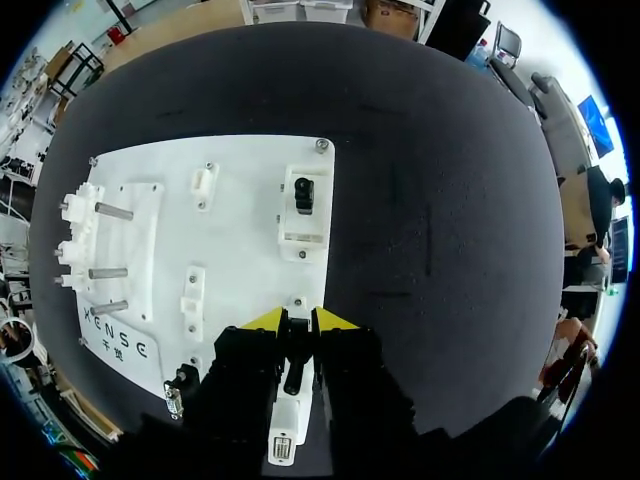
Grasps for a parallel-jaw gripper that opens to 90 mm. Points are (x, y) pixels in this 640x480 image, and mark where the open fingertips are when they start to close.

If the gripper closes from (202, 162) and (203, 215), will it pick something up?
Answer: Yes

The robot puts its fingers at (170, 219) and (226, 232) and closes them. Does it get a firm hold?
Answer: No

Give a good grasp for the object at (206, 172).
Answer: [[187, 185], [223, 192]]

